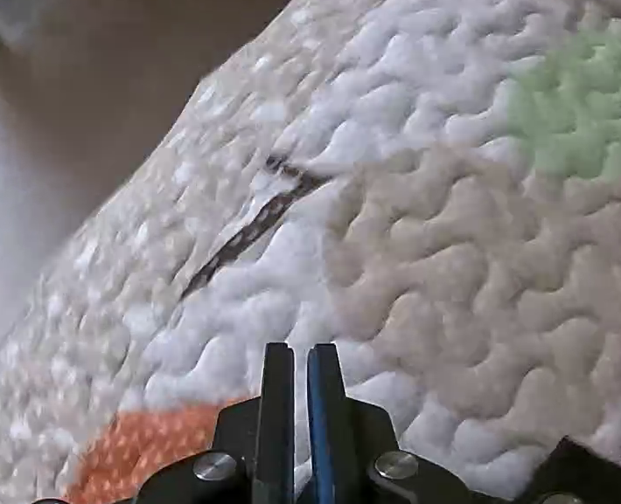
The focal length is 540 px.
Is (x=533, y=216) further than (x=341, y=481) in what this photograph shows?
Yes

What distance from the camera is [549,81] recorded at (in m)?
0.182

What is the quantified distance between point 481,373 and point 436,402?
0.016 m

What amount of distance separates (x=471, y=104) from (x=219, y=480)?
0.155 meters

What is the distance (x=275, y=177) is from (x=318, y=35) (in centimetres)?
7.1

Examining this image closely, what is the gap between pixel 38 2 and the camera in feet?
2.060

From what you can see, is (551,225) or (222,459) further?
(551,225)

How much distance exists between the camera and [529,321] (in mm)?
159

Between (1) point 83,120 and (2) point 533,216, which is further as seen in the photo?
(1) point 83,120

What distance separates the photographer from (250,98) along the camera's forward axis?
21.0 cm

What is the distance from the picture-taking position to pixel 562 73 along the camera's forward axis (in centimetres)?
18.3

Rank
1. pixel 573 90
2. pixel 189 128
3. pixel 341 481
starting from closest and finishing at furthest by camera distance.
1. pixel 341 481
2. pixel 573 90
3. pixel 189 128

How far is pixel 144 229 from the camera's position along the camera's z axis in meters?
0.199

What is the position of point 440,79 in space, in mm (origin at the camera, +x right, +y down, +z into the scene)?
(48, -62, 186)

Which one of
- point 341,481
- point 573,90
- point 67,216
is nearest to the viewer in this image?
point 341,481

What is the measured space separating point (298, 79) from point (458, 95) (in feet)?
0.205

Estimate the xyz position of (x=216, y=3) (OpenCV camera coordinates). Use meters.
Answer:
(-0.114, -0.304, 0.602)

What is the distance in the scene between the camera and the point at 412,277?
16.6 cm

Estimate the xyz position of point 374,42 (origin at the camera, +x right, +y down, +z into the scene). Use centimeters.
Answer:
(2.6, -8.1, 19.8)

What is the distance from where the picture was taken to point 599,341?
0.156 metres

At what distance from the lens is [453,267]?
0.542 feet

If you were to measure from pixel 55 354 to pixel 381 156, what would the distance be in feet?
0.468
